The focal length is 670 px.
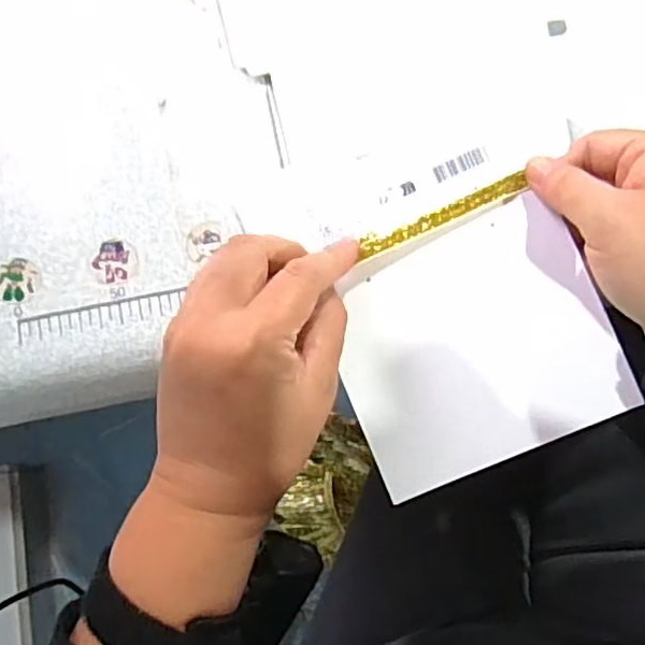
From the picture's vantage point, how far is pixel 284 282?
0.282 m

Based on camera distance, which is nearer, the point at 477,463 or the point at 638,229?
the point at 638,229

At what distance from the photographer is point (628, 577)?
1.288ft

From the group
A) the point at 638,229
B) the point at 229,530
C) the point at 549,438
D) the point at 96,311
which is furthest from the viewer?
the point at 96,311

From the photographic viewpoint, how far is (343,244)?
0.317 metres

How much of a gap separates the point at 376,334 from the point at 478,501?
0.193 metres

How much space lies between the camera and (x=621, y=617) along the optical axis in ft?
1.272

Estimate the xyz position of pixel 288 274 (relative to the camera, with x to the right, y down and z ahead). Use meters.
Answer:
(-0.014, -0.020, 0.284)

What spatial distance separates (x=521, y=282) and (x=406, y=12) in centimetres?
16.3

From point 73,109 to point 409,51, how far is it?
0.182 metres

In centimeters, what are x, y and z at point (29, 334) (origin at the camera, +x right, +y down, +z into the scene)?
(-14.5, 0.7, 34.3)

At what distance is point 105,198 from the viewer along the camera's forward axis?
35.8 cm

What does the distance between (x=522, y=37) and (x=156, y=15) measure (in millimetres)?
202

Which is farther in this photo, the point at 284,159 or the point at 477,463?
the point at 284,159

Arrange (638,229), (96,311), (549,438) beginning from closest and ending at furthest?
(638,229)
(549,438)
(96,311)

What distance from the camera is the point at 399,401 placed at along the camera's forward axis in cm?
32.6

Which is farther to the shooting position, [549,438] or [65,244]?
[65,244]

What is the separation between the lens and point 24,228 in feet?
1.168

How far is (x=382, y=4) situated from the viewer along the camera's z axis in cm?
36.7

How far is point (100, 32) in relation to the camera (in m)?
0.380

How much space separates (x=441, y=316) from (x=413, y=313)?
0.55 inches

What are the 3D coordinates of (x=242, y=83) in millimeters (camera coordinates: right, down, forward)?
(-42, -128, 367)

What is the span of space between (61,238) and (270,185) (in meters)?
0.110
